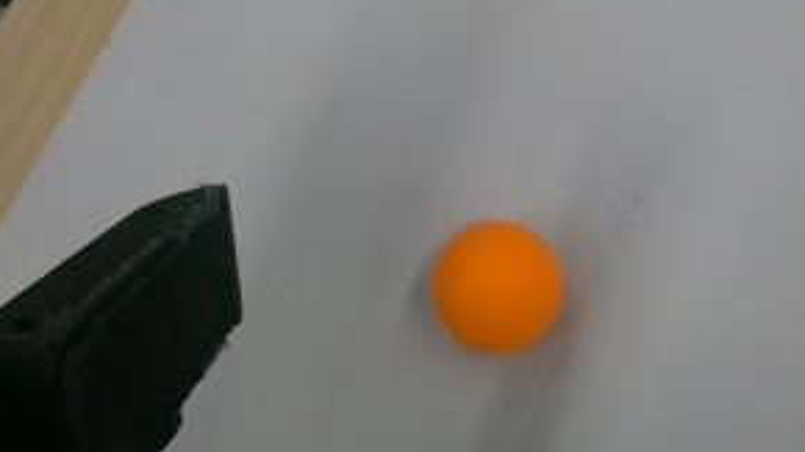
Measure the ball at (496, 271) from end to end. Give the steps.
Actual size ≈ 4.0 cm
Opposite edges: (496, 220), (496, 353)
Size in pixels = 353 - 220 = 133 px
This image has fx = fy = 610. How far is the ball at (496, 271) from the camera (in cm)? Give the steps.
Depth = focal length · actual size / size in pixels = 610 · 4.0 / 133 = 18.3 cm
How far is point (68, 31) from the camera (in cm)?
31.4
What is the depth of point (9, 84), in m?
0.312
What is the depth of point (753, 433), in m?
0.184
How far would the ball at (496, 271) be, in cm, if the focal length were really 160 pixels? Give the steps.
Depth = focal length · actual size / size in pixels = 160 · 4.0 / 133 = 4.8 cm
